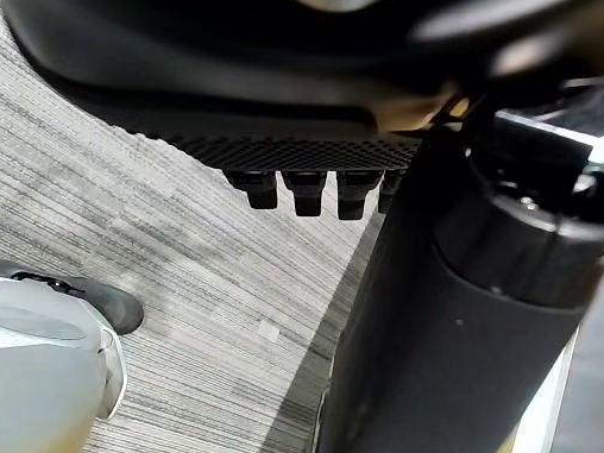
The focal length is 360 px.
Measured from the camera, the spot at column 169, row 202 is 0.601 meters away.
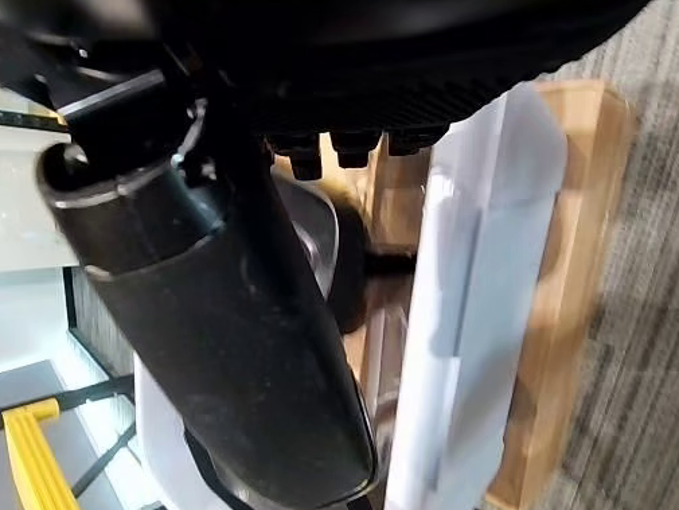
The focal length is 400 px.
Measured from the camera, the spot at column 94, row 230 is 0.064 meters away.
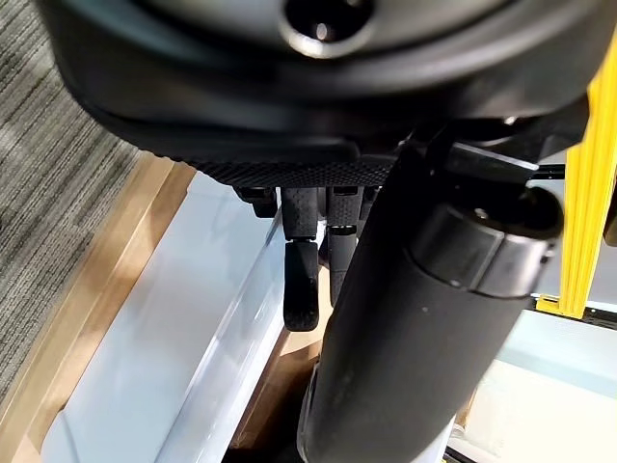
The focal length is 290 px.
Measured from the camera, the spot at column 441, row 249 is 0.060 meters away.
